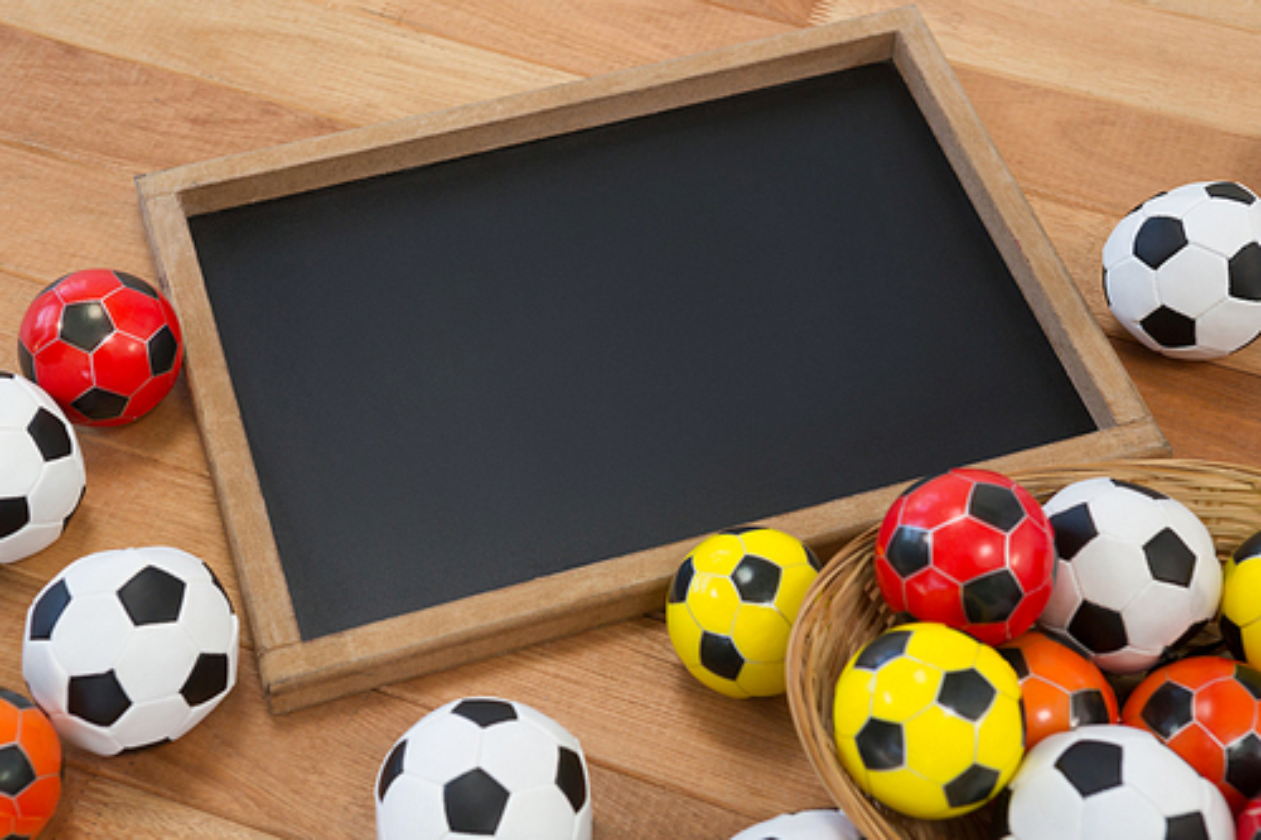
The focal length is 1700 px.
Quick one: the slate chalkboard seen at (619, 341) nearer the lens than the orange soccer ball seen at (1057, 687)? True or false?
false

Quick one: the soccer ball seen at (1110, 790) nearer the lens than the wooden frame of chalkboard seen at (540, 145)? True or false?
true

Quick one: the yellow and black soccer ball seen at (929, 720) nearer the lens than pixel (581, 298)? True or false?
true

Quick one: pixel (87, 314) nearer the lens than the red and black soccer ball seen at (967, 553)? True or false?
false

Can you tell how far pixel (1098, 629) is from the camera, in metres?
0.536

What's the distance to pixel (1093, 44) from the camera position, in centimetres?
77.4

